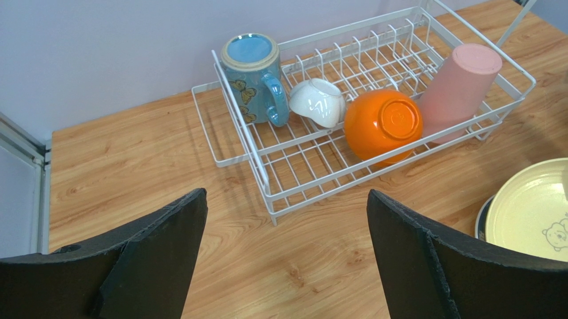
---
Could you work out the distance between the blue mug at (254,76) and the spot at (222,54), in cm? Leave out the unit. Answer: 5.7
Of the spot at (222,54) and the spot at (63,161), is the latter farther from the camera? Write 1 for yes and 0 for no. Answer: 1
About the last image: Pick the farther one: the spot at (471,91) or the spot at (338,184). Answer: spot at (338,184)
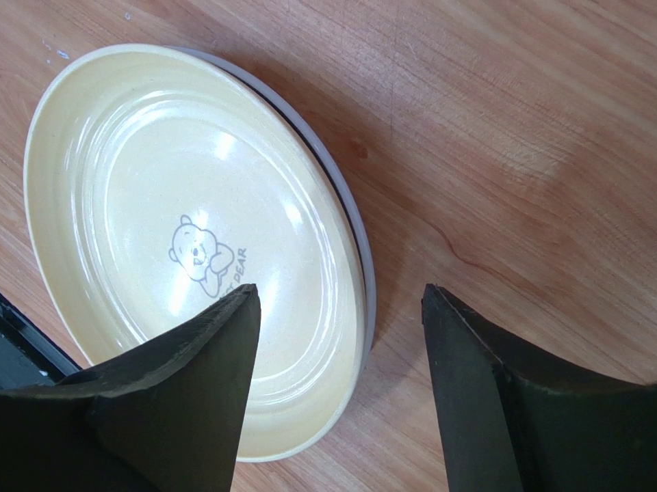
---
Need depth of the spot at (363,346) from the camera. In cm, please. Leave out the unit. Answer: 17.1
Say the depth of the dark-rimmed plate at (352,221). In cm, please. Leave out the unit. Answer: 17.1
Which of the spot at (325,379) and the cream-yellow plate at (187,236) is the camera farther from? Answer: cream-yellow plate at (187,236)
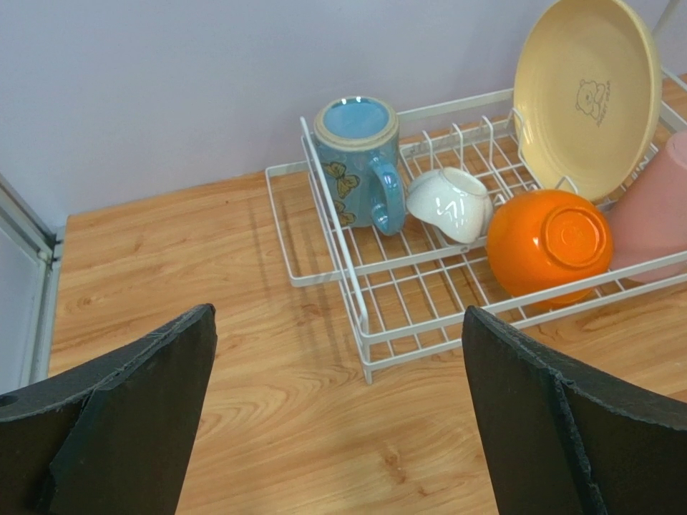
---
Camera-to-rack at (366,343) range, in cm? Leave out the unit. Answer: 38.4
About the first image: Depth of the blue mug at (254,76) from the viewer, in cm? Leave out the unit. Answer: 39.9
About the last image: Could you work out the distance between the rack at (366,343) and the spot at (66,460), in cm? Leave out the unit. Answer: 32.5
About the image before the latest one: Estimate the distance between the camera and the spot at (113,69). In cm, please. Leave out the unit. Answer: 18.7
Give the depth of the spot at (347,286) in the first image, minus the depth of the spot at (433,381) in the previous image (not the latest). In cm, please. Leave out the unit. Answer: 26.1
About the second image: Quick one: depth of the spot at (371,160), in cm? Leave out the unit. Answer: 18.2
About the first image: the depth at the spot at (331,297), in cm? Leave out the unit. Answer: 38.0
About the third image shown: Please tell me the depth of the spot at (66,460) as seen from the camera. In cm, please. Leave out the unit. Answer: 6.8
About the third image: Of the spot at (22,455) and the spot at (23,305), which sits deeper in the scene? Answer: spot at (23,305)
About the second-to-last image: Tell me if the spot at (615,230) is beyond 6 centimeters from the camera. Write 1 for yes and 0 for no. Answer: 1
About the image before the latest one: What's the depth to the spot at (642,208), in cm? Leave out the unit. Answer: 14.5
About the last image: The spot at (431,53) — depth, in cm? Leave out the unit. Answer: 58.2
